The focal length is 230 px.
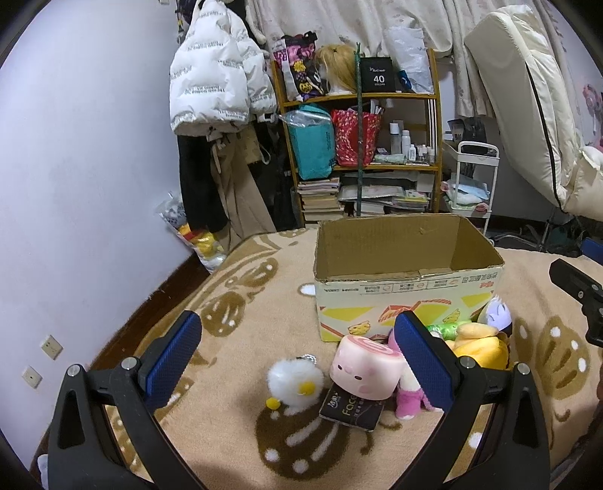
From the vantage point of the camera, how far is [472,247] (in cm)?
28.7

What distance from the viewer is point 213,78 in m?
0.586

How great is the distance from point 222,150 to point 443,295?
3.157 feet

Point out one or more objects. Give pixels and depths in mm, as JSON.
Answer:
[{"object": "white fluffy toy", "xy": [295, 382], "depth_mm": 216}]

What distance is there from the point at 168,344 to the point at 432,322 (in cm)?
29.8

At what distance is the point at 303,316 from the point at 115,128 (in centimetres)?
110.4

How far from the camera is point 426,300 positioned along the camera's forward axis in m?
0.236

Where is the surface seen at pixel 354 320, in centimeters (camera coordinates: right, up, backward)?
(6.6, -8.8, -26.2)

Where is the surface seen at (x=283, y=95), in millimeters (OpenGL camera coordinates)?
(-64, 658, -860)

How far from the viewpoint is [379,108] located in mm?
824

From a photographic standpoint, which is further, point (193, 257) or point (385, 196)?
point (193, 257)

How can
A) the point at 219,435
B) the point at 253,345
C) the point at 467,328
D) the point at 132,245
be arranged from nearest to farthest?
the point at 467,328 < the point at 219,435 < the point at 253,345 < the point at 132,245

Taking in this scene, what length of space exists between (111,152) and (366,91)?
44.24 inches

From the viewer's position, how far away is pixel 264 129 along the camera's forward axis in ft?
3.498

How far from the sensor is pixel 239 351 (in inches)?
12.06

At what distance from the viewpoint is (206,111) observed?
0.596m

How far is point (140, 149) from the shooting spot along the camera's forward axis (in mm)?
847

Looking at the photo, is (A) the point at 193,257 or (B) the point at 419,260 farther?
(A) the point at 193,257
